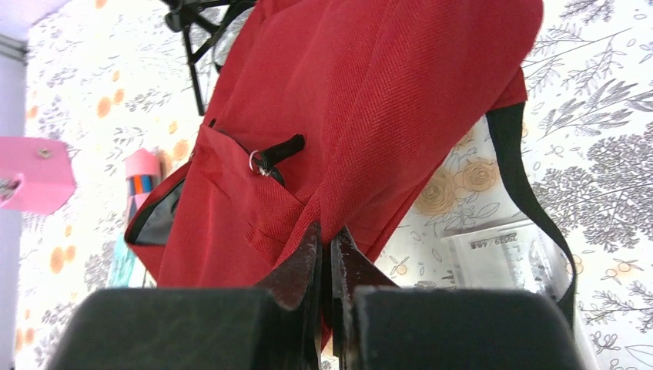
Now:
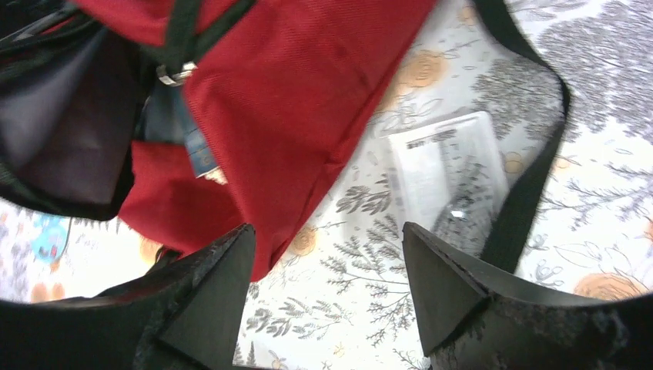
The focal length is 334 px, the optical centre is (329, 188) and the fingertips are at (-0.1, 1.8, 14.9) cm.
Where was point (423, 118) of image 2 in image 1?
[483, 220]
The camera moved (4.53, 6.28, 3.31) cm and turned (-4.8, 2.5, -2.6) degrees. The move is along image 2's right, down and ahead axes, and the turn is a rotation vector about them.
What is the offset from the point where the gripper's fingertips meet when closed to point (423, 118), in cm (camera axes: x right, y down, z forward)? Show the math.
In image 1: (483, 220)
Lens distortion: small
With the camera's turn undone = (483, 220) rotated by (4.8, -2.5, 2.6) degrees = (464, 198)
Shift in y = 198 − 118 = 80 px
Pixels from centre = 198 − 188 = 10 px
Depth = (focal length × move down − pixels from centre × move ahead) ÷ shift = (334 × 6.28 − 10 × 3.31) ÷ 80 = (2097.52 − 33.1) ÷ 80 = 2064.42 ÷ 80 = 25.8 cm
Right of the camera = (x − centre x) × depth ÷ focal length = (423 − 329) × 25.8 ÷ 334 = 7.3 cm
Down from the camera = (y − centre y) × depth ÷ focal length = (118 − 188) × 25.8 ÷ 334 = -5.4 cm
From the fingertips = (right, down, depth) − fingertips = (7.3, -5.4, 25.8) − (-0.1, 1.8, 14.9) = (7.4, -7.2, 10.9) cm
Would closing now pinch that exact spot? no
